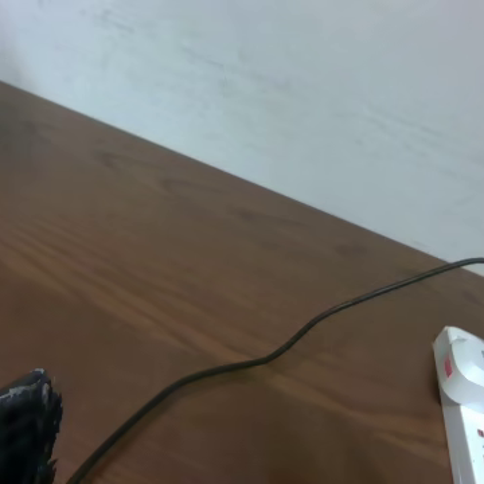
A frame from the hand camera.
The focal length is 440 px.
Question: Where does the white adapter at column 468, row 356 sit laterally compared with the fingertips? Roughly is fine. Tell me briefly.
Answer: Approximately 0.16 metres right.

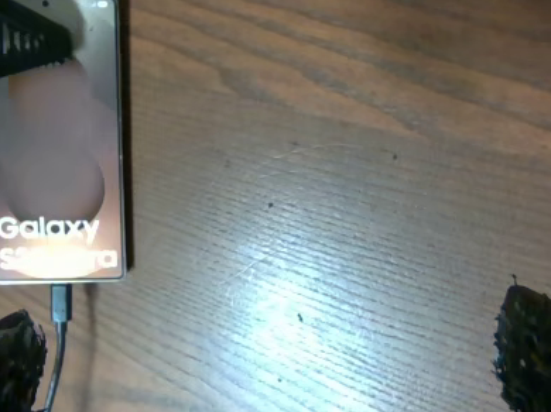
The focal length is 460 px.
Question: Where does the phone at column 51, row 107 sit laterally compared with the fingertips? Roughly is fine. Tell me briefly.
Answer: Approximately 0.12 metres left.

